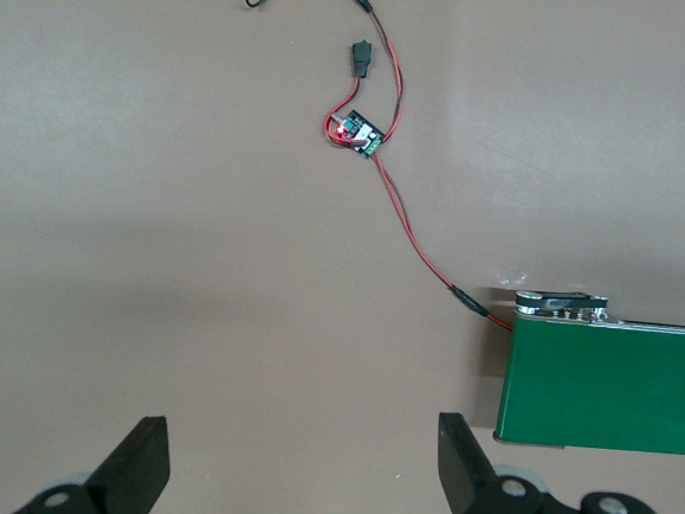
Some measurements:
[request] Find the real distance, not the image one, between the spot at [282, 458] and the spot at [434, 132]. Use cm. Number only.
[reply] 46.3
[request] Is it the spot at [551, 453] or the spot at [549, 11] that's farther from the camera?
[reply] spot at [551, 453]
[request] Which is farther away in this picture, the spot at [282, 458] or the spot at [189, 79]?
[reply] spot at [282, 458]
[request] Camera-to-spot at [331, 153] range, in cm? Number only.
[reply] 54.4
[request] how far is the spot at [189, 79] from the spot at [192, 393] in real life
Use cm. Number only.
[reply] 38.7
